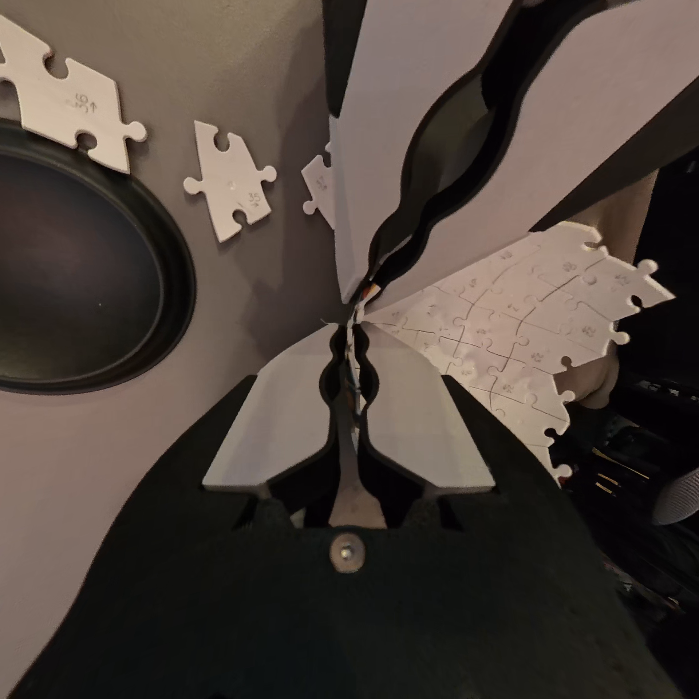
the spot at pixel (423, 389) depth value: 88 millimeters
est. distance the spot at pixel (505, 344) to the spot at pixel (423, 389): 108 millimeters
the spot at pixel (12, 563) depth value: 127 millimeters
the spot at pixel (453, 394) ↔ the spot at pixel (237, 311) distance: 100 millimeters
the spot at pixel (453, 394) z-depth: 86 millimeters
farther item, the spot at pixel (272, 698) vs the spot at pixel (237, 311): the spot at pixel (237, 311)
